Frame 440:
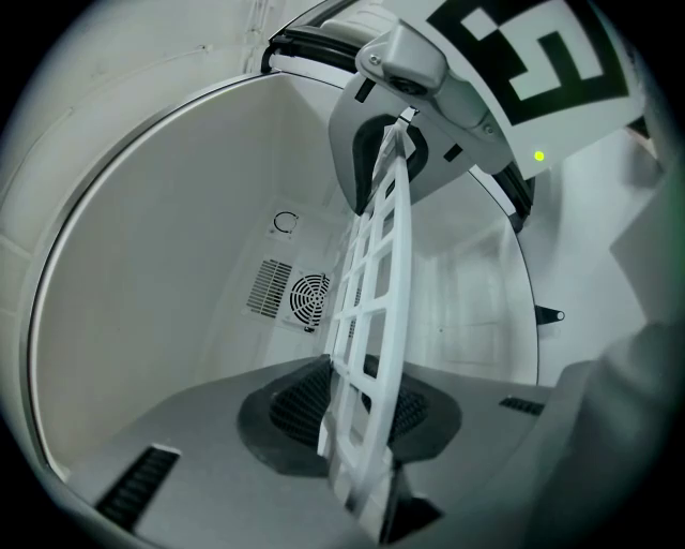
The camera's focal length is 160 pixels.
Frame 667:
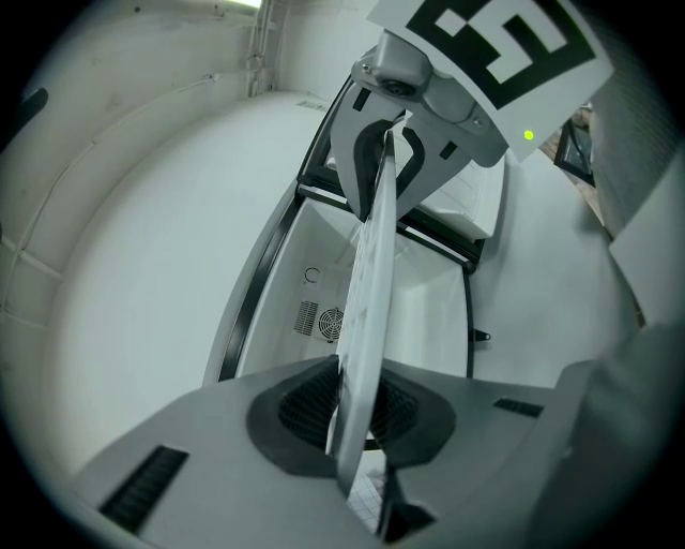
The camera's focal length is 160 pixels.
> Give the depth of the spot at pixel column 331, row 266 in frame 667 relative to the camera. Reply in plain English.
Its depth is about 498 millimetres.
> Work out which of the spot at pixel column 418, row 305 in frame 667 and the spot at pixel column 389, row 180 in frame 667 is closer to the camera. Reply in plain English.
It's the spot at pixel column 389, row 180 in frame 667.
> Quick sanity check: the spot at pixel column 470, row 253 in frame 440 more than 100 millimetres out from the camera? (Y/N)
Y
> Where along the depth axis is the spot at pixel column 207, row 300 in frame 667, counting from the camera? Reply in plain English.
464 millimetres or so.
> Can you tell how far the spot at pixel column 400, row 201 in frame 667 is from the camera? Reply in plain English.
Its depth is about 114 millimetres.
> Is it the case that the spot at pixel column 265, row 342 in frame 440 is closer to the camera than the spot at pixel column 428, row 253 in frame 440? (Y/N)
Y
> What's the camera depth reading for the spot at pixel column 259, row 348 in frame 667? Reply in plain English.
I'd say 220 millimetres.
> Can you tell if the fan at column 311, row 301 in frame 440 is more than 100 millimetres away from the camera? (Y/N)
Y
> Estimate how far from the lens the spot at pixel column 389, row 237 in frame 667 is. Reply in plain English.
Its depth is about 94 millimetres.
